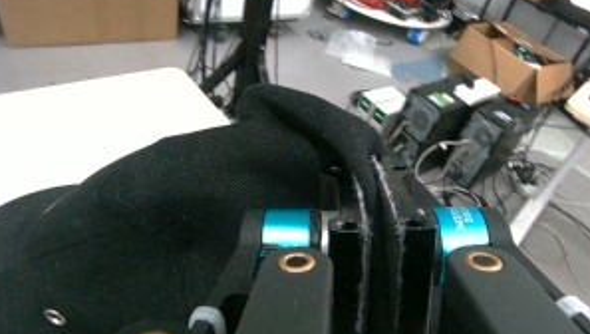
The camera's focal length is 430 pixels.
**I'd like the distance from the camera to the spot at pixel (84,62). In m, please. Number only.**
1.949

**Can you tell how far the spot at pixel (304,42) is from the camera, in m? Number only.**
2.625

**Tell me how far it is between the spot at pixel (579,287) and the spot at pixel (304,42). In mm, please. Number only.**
1900

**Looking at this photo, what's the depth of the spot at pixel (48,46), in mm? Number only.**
1998

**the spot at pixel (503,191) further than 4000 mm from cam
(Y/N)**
N

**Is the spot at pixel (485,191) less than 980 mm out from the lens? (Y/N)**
N

